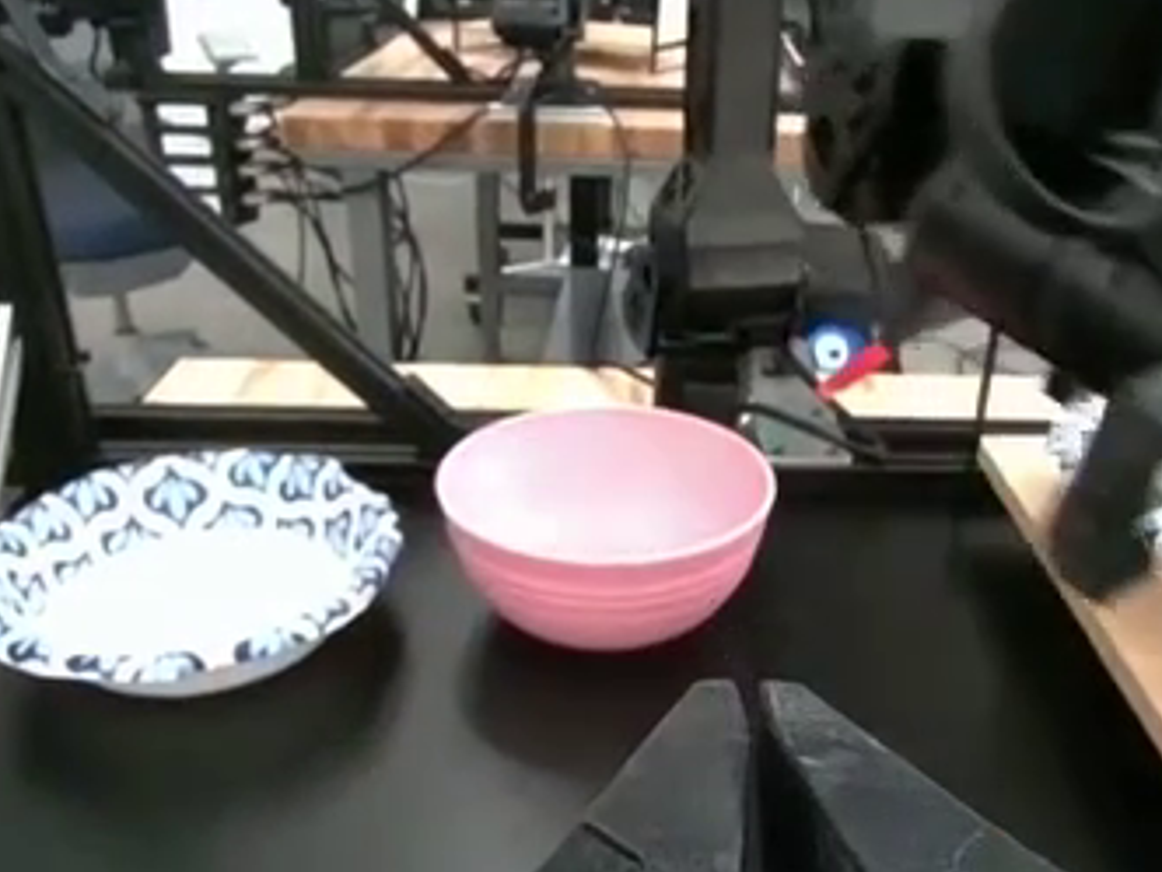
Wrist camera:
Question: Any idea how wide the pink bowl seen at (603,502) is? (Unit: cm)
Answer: 12.6 centimetres

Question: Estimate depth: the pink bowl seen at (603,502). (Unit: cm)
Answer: 55.9 centimetres

